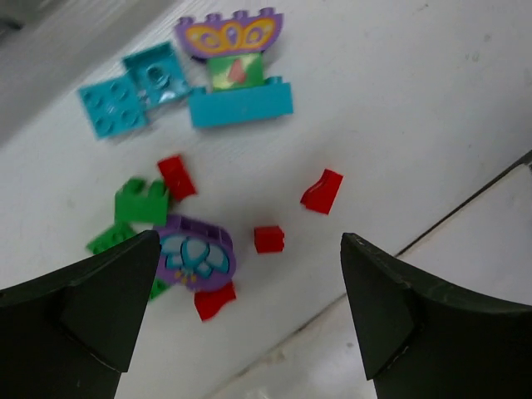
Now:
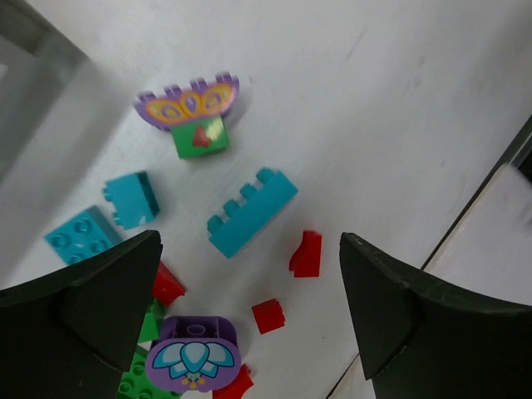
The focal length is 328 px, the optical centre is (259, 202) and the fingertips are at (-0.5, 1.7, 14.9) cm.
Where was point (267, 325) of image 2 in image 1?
[265, 247]
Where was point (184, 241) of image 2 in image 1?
[206, 146]
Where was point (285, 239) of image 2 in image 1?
[306, 171]
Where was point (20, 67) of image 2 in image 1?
out of view
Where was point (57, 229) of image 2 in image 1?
[93, 86]
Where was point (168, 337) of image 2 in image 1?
[174, 227]
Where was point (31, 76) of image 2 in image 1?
out of view
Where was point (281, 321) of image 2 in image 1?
[280, 247]
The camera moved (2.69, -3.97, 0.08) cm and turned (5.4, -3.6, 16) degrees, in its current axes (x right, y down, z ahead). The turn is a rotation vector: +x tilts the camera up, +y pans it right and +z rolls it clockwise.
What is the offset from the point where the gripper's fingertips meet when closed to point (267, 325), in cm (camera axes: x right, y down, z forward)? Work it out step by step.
Same point in image 1: (265, 247)
Lens distortion: small
Corrected for the turn = (265, 247) rotated by (-5.4, 3.6, -16) degrees = (303, 272)
Disparity in y = 272 - 325 = -53 px
Pixels from centre = 272 - 202 = 70 px
Depth = (focal length * move down - pixels from centre * move ahead) / disparity = (328 * (-3.97) - 70 * 0.08) / (-53) = (-1302.16 - 5.6) / (-53) = -1307.76 / (-53) = 24.7 cm
Right of the camera = (x - centre x) * depth / focal length = (267 - 259) * 24.7 / 328 = 0.6 cm
Down from the camera = (y - centre y) * depth / focal length = (325 - 202) * 24.7 / 328 = 9.3 cm
Offset = (right, down, depth) - fingertips = (0.6, 9.3, 24.7) - (-0.5, 1.7, 14.9) = (1.1, 7.6, 9.8) cm
Would the fingertips close on that exact spot? no
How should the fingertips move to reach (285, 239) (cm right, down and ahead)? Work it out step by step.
Same point in image 1: (306, 171)
Lens distortion: small
Corrected for the turn = (306, 171) rotated by (-5.4, 3.6, -16) degrees = (320, 187)
Disparity in y = 187 - 239 = -52 px
Pixels from centre = 187 - 202 = -15 px
Depth = (focal length * move down - pixels from centre * move ahead) / disparity = (328 * (-3.97) - (-15) * 0.08) / (-52) = (-1302.16 - (-1.2)) / (-52) = -1300.96 / (-52) = 25.0 cm
Right of the camera = (x - centre x) * depth / focal length = (285 - 259) * 25.0 / 328 = 2.0 cm
Down from the camera = (y - centre y) * depth / focal length = (239 - 202) * 25.0 / 328 = 2.8 cm
Offset = (right, down, depth) - fingertips = (2.0, 2.8, 25.0) - (-0.5, 1.7, 14.9) = (2.5, 1.1, 10.1) cm
Would the fingertips close on that exact spot? no
